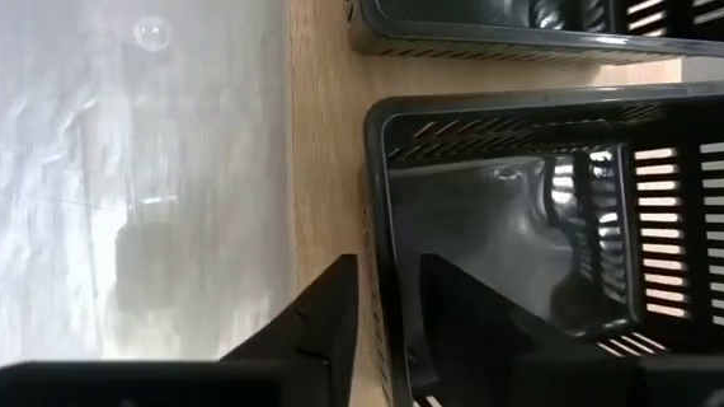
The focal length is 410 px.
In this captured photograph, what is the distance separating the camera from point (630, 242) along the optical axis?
0.649ft

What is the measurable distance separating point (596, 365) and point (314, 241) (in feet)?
0.362

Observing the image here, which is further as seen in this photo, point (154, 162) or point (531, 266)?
point (531, 266)

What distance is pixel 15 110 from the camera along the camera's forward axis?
0.488ft

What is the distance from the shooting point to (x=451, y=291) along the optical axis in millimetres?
83

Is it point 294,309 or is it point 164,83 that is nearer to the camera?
point 294,309

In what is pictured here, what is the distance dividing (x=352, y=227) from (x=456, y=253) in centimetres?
5.1

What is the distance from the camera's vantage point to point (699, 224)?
17.2 centimetres

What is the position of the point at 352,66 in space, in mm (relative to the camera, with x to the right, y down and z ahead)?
(-3, -48, 145)

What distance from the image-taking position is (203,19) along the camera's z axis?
0.551 feet

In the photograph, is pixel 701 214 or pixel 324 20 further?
pixel 701 214

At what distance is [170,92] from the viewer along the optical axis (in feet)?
0.540

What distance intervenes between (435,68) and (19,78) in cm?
15.1

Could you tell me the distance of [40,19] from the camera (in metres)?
0.151

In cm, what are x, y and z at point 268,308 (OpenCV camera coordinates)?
(-4.0, 4.5, 17.8)

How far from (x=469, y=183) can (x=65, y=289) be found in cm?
16.3

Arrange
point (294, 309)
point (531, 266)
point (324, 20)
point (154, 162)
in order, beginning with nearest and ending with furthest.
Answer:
point (294, 309) → point (324, 20) → point (154, 162) → point (531, 266)

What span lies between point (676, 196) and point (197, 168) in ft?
0.671

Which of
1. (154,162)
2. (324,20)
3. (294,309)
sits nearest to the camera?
(294,309)

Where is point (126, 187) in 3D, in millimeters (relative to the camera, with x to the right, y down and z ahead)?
(-92, -6, 160)

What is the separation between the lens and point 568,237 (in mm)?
189

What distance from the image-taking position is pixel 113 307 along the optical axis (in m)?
0.159

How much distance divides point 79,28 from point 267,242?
108 mm
